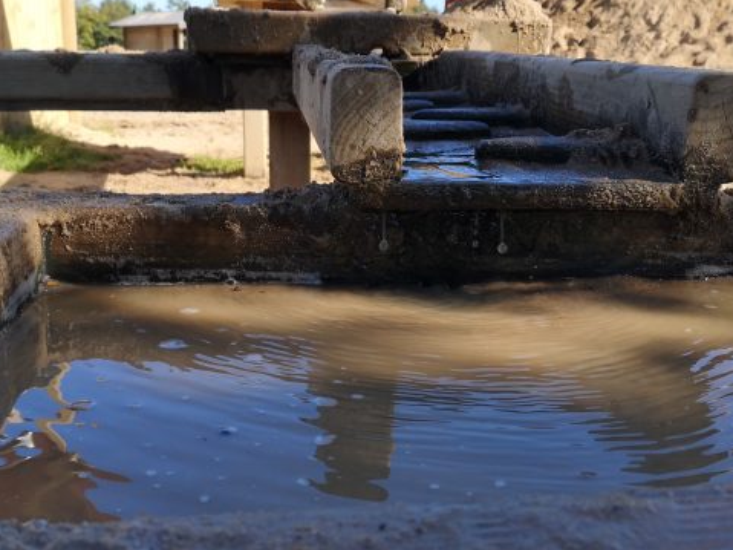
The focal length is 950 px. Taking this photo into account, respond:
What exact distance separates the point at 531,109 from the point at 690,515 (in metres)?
4.41

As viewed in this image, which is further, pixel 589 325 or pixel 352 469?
pixel 589 325

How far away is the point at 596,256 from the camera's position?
12.4 feet

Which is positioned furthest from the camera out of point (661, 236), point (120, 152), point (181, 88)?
point (120, 152)

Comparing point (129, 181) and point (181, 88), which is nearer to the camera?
point (181, 88)

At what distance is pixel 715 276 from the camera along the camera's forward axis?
3804 millimetres

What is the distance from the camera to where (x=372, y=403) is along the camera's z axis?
8.06ft

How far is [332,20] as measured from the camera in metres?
5.42

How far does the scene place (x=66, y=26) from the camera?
1501 cm

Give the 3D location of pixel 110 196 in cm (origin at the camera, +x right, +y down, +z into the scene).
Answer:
(-102, -31, 383)

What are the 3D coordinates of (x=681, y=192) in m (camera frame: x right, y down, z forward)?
(1.21, -0.32, 3.63)

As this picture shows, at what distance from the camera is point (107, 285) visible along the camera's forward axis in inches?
144

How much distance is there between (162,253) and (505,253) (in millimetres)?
1334

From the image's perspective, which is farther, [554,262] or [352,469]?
[554,262]

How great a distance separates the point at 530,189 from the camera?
3.53 metres

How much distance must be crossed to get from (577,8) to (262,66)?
12834 mm

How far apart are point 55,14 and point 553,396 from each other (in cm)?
1407

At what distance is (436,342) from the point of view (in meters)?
2.99

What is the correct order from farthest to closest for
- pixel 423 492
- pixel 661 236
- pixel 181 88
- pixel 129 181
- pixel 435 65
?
pixel 129 181 > pixel 435 65 > pixel 181 88 > pixel 661 236 > pixel 423 492

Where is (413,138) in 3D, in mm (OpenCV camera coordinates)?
(249, -710, 4994)

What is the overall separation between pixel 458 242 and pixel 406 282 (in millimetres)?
257

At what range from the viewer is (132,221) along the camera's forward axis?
3651 mm

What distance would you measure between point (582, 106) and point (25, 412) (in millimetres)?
3309
